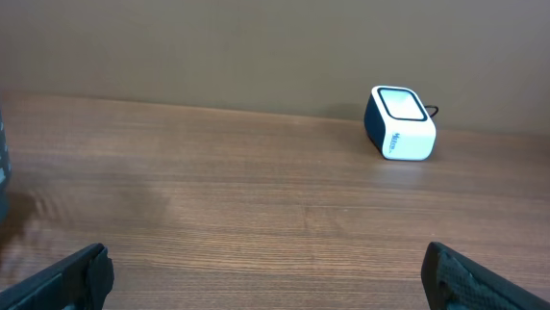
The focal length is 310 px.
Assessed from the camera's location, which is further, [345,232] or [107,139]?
[107,139]

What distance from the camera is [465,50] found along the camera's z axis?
59.4cm

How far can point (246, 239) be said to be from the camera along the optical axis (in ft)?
1.089

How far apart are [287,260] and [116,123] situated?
372mm

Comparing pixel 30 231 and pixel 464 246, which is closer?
pixel 30 231

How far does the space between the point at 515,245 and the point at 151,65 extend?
2.035ft

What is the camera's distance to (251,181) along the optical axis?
1.375ft

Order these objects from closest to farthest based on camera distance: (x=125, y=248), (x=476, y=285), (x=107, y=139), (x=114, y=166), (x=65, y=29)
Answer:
(x=476, y=285)
(x=125, y=248)
(x=114, y=166)
(x=107, y=139)
(x=65, y=29)

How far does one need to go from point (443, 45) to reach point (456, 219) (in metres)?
0.351

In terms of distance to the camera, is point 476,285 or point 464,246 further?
point 464,246

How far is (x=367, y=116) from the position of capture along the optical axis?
0.569m

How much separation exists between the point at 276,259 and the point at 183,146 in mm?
243

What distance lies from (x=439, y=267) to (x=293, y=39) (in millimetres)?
539

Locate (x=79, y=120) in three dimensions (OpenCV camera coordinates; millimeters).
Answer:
(-323, -56, 503)

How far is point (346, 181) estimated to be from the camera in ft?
1.468

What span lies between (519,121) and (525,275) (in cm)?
47.8

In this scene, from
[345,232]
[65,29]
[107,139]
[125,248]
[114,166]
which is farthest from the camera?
[65,29]

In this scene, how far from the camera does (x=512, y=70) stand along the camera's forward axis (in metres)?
0.620

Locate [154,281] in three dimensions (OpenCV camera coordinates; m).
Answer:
(-0.107, 0.112, 0.275)

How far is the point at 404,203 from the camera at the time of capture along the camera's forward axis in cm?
41.9

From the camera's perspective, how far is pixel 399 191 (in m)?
0.445

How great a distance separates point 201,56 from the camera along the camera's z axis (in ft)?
1.880

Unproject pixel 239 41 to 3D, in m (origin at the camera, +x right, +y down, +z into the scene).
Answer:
(-0.064, -0.206, 0.565)
